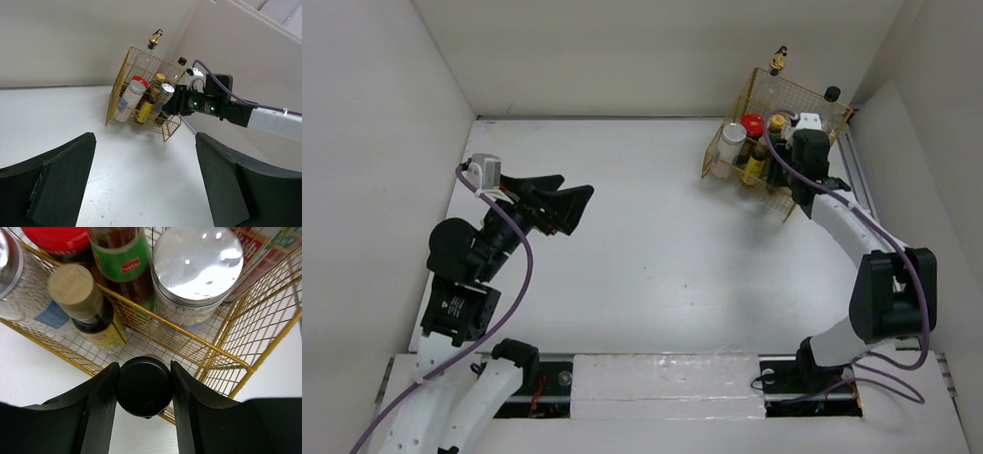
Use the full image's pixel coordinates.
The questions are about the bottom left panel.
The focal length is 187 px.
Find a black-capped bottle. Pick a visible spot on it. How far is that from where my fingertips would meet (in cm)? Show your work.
Where the fingertips would meet: pixel (145, 365), depth: about 14.9 cm
Black-capped bottle: pixel (144, 385), depth: about 12.4 cm
Ahead = object depth - fingertip depth = 12.4 - 14.9 = -2.5 cm
Right of the fingertips: about 0.0 cm
Down from the fingertips: about 1.0 cm
Total distance = sqrt(ahead^2 + right^2 + down^2) = sqrt((-2.5)^2 + 0.0^2 + 1.0^2) = 2.7 cm
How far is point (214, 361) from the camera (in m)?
0.247
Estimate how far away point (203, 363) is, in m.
0.278
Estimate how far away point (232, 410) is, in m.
0.042
